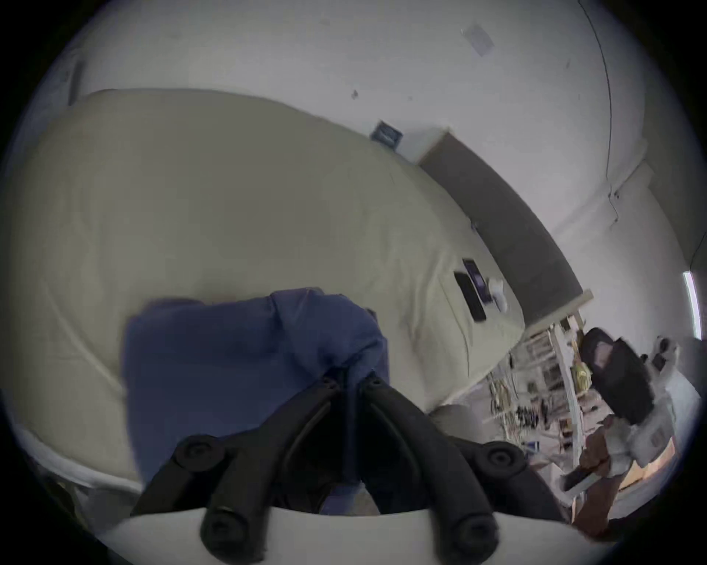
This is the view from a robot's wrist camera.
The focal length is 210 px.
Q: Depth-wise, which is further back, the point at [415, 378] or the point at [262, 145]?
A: the point at [262, 145]
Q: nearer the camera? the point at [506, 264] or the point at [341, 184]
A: the point at [341, 184]
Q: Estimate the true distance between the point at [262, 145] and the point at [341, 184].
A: about 0.210 m
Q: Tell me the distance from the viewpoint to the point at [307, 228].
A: about 0.310 m
